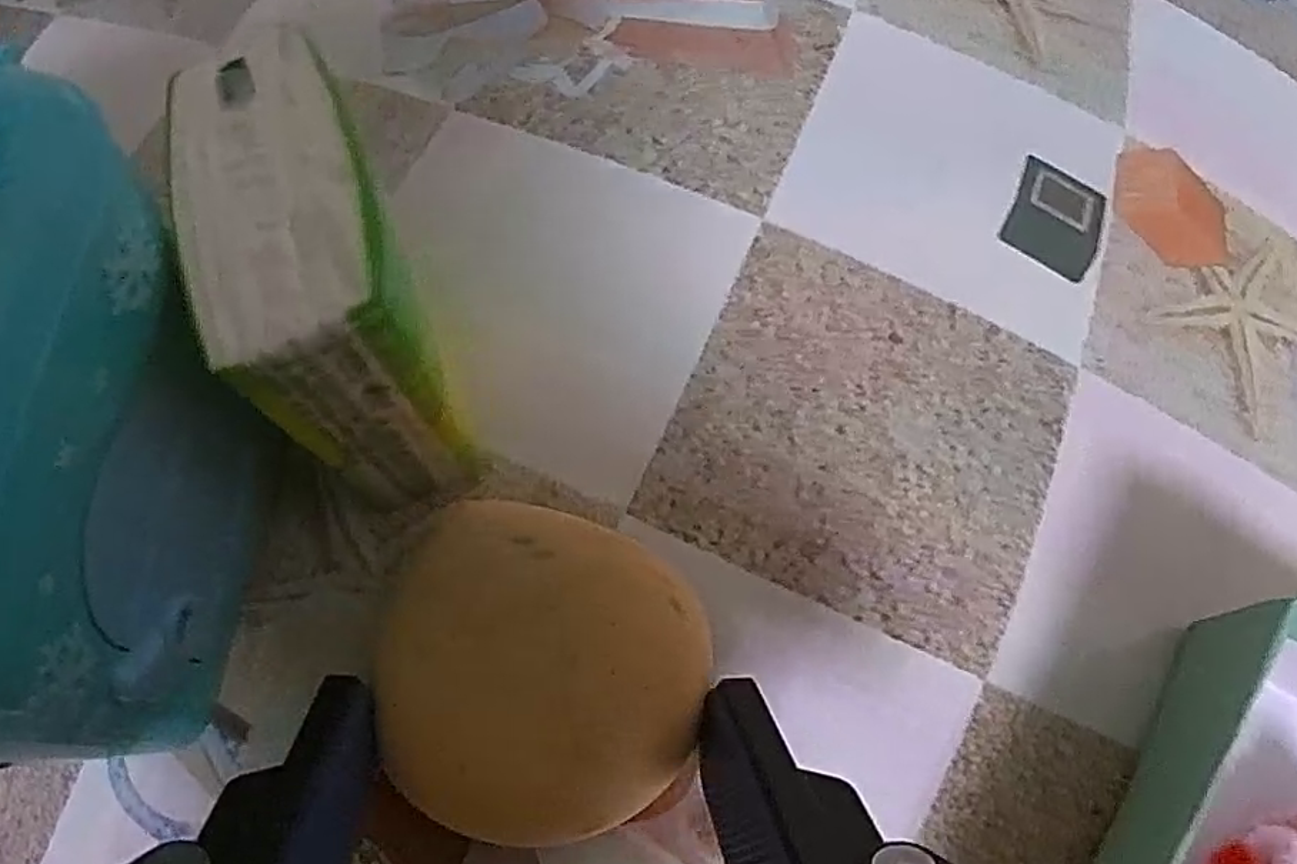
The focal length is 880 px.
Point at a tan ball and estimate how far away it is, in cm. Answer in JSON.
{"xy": [540, 649], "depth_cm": 11.3}
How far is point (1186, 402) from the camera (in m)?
0.13
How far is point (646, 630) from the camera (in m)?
0.12
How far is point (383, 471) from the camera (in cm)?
12.9
